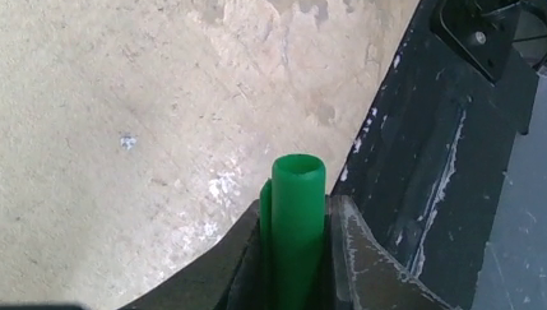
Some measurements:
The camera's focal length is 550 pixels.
[INFO] farther target (the green marker cap at <296, 240>, the black base rail at <450, 163>): The black base rail
[INFO] the spot at <347, 84> camera distance: 0.310 meters
[INFO] the spot at <467, 0> depth (from camera): 0.374 meters
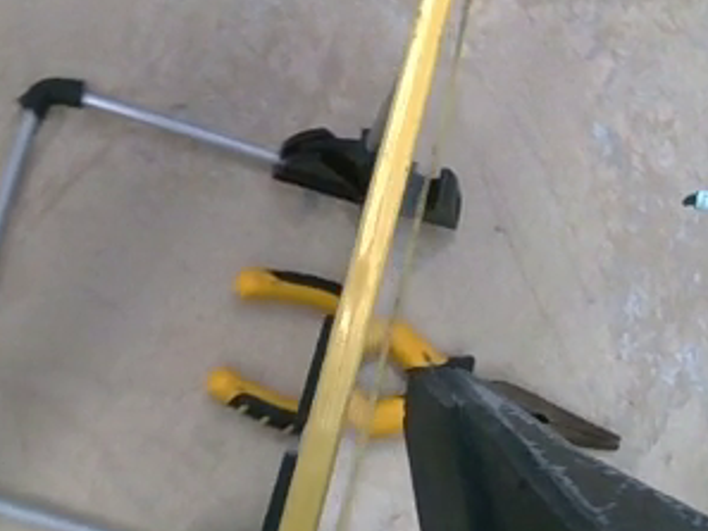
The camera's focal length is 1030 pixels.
[INFO] the spot at <194, 115> camera distance: 0.391 meters
[INFO] the spot at <446, 122> depth (from camera): 0.424 meters
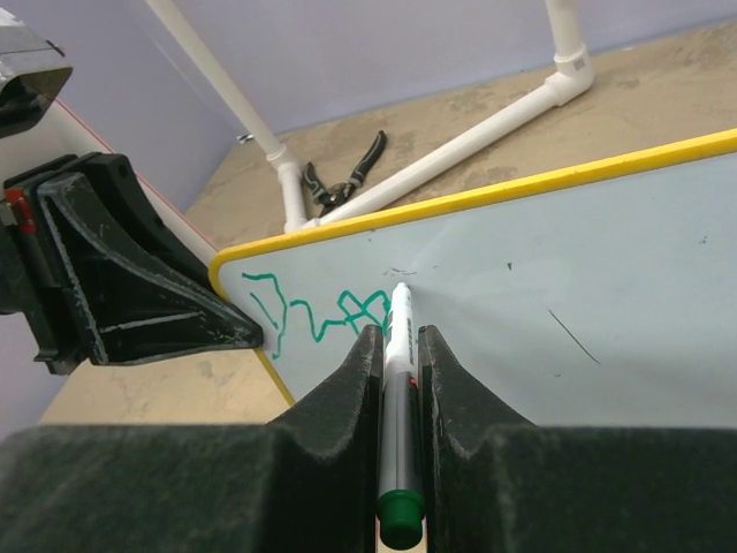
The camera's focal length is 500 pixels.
[INFO] the spot at <248, 267> camera distance: 0.261 meters
[INFO] the marker at <397, 345> depth (from camera): 0.141 meters
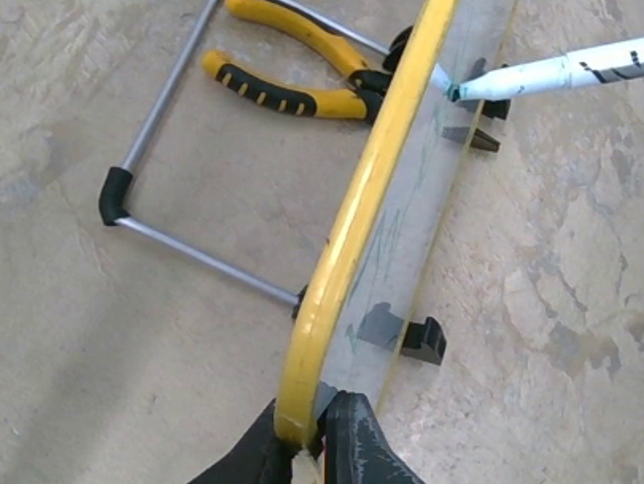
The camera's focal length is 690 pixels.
[INFO] the spot at <597, 441> camera distance: 0.348 meters
[INFO] the spot at <116, 459> depth (from camera): 0.283 meters
